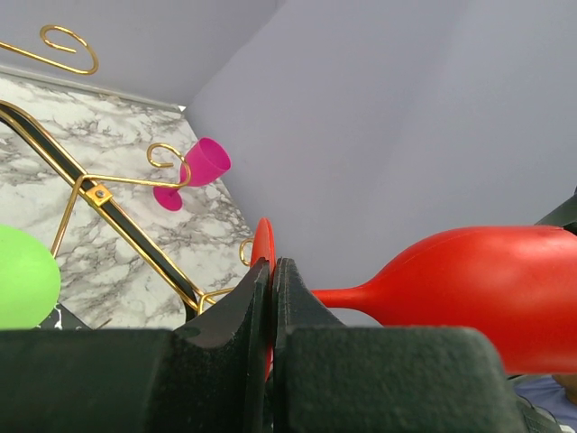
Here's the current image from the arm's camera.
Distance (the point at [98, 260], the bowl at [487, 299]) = 59 centimeters
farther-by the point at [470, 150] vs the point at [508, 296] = 59 centimeters
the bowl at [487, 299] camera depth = 16 centimeters
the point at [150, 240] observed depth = 32 centimeters
